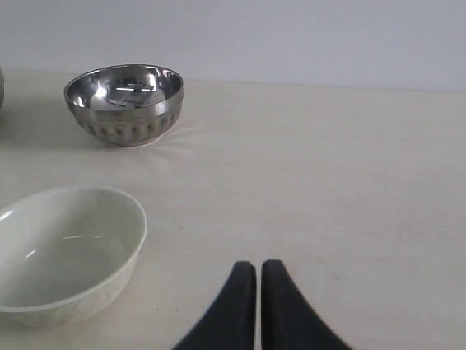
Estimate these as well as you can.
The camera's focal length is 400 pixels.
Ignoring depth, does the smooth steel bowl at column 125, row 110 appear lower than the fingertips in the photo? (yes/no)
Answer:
No.
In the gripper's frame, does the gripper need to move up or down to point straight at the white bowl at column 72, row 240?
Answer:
Down.
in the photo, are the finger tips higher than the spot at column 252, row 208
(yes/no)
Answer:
No.
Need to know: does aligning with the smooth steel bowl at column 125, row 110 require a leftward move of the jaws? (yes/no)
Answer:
Yes.
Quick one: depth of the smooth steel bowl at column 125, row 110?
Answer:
Around 45.1 cm.
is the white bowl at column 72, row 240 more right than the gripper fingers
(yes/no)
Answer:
No.
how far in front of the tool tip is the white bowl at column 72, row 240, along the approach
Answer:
Around 22.7 cm.
